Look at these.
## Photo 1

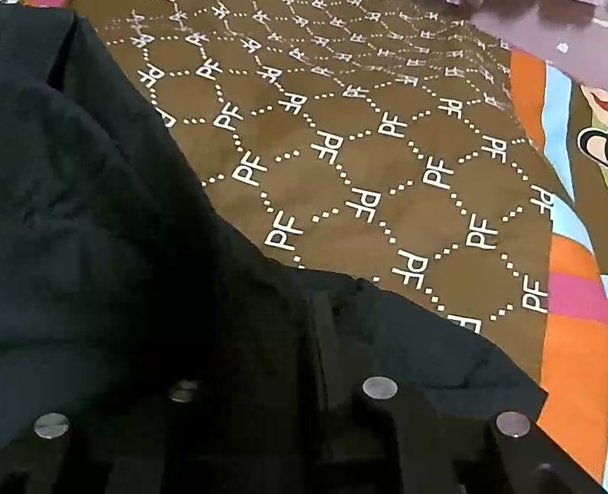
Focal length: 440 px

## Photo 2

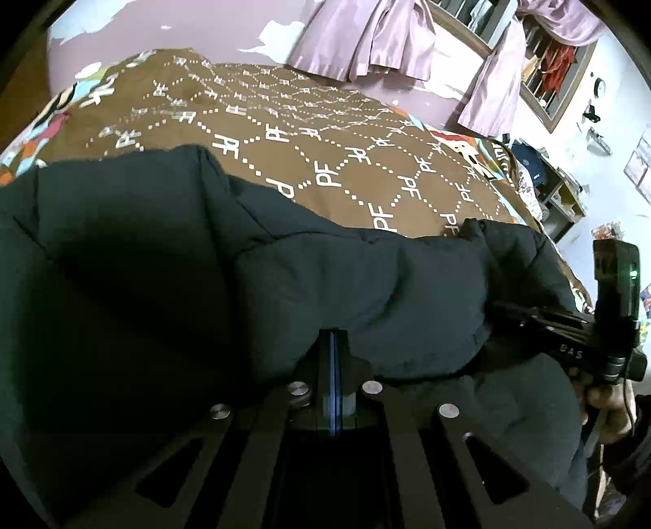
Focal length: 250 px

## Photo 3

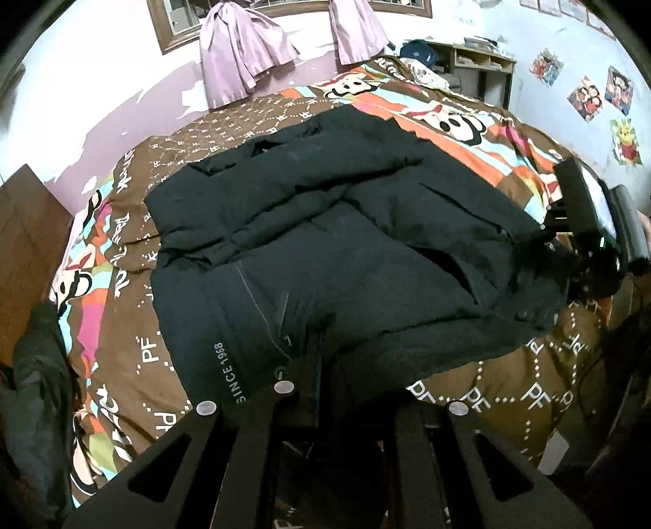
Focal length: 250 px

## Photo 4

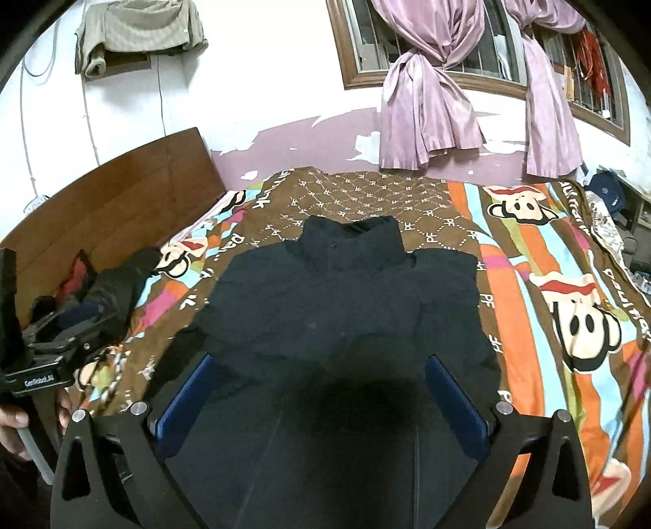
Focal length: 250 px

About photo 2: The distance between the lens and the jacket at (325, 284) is 10.5 cm.
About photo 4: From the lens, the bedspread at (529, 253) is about 53.8 cm away.
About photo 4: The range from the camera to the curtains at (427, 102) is 75.8 cm.
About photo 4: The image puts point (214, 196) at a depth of 131.2 cm.
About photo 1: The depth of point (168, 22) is 53.6 cm.
